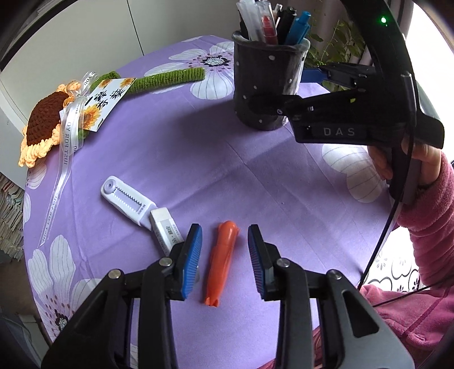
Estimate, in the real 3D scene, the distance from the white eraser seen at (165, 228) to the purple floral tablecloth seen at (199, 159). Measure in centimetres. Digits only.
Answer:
7.5
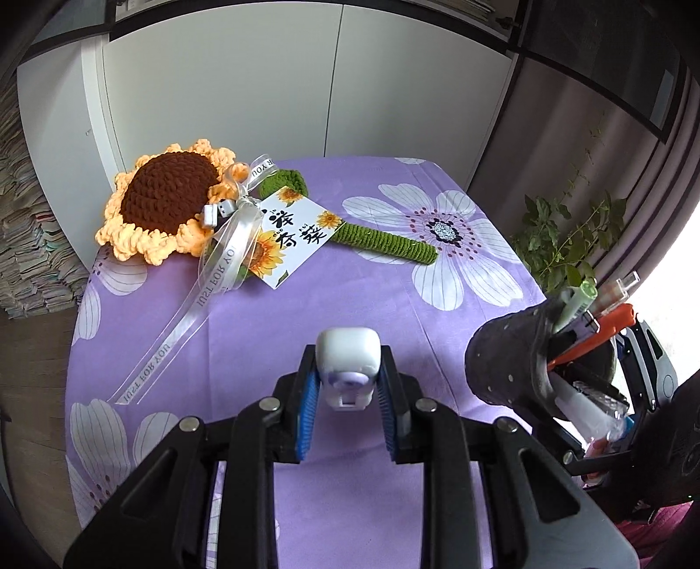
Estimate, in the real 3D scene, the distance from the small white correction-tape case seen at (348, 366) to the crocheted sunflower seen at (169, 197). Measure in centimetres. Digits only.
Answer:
25.9
